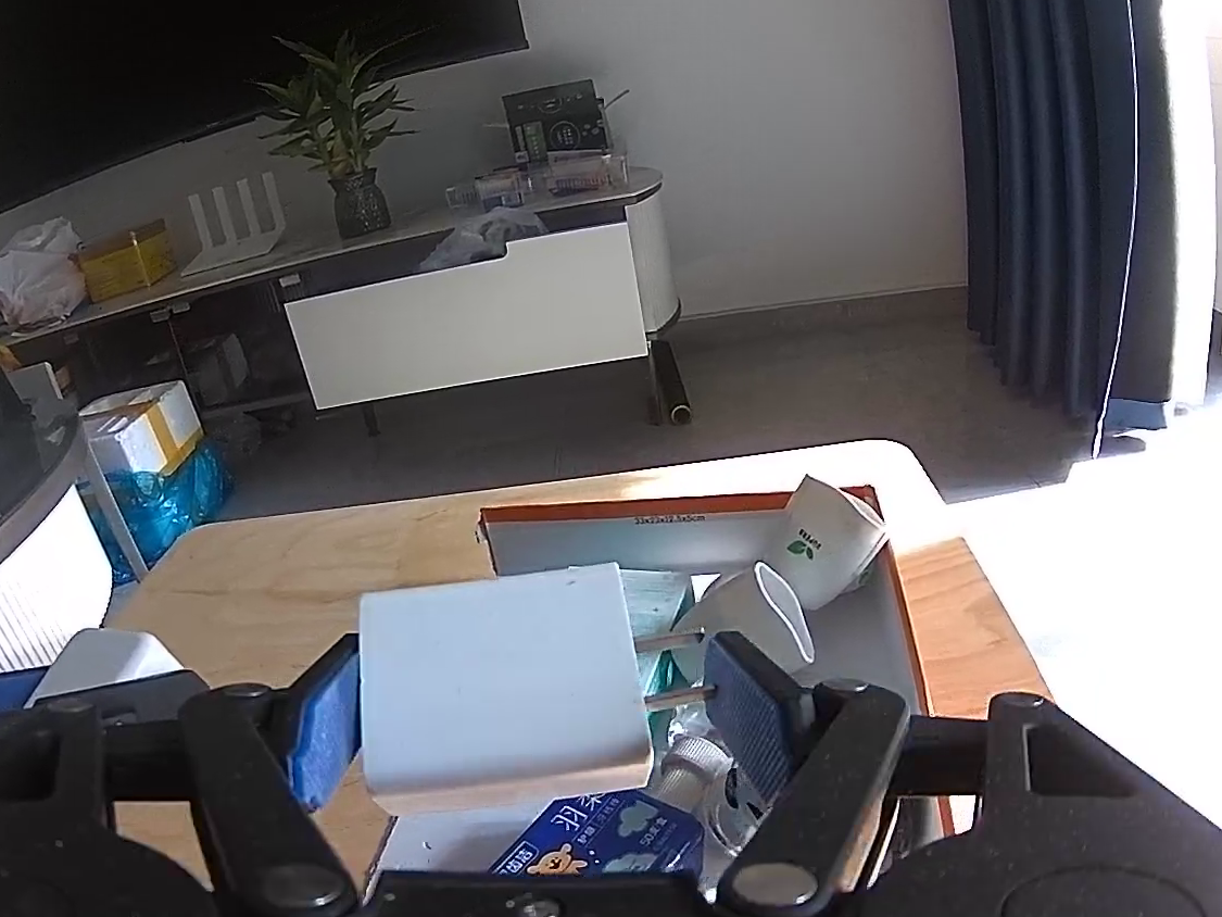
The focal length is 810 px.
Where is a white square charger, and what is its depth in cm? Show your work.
Position in the image: (500, 689)
Endpoints: (361, 710), (641, 676)
Size in pixels = √((641 − 361)² + (710 − 676)²) = 282 px
Actual size ≈ 4.3 cm
Depth = focal length × actual size / size in pixels = 810 × 4.3 / 282 = 12.4 cm
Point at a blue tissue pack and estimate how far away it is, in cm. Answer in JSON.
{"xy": [599, 831], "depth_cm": 27.4}
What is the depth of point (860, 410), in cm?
140.3
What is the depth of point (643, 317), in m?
1.313
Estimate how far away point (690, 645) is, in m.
0.356
